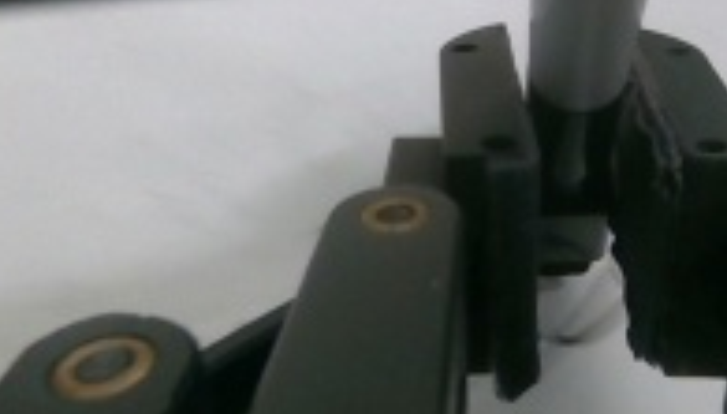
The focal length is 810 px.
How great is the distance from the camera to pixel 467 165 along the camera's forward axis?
84mm

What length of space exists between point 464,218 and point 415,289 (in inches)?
0.75

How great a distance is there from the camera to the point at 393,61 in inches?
4.99

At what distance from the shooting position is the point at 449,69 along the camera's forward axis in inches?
4.03

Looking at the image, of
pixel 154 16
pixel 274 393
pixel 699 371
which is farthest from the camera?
pixel 154 16

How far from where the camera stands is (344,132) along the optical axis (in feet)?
0.395

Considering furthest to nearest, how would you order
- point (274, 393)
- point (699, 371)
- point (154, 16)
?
1. point (154, 16)
2. point (699, 371)
3. point (274, 393)

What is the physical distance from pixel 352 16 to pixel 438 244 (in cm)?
6.4

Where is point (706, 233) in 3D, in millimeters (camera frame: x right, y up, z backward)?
(36, -3, -80)

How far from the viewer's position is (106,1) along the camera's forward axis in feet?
0.395

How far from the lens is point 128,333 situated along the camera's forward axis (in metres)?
0.069

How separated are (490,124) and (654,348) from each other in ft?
0.104

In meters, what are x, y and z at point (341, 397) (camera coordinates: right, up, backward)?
(-0.001, -0.013, -0.059)

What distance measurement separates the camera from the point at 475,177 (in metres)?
0.084

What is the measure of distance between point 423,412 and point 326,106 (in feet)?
0.233

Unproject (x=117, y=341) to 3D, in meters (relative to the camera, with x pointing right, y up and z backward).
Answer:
(-0.019, -0.011, -0.069)

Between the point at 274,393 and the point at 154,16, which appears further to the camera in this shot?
the point at 154,16

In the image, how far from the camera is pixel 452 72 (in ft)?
0.333

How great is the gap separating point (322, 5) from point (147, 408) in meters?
0.081

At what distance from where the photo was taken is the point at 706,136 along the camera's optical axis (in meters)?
0.080

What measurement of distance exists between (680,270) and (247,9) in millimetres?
74

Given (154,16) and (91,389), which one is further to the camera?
(154,16)
